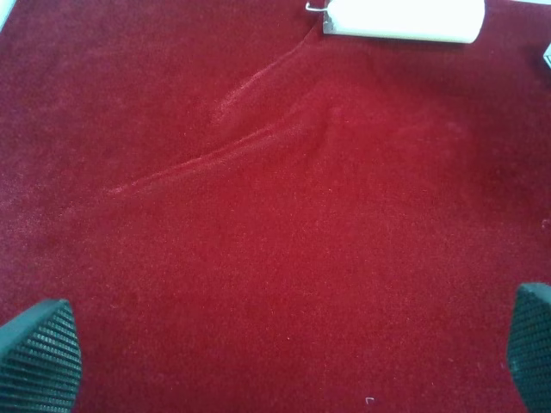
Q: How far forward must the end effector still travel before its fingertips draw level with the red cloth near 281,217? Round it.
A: 0.28m
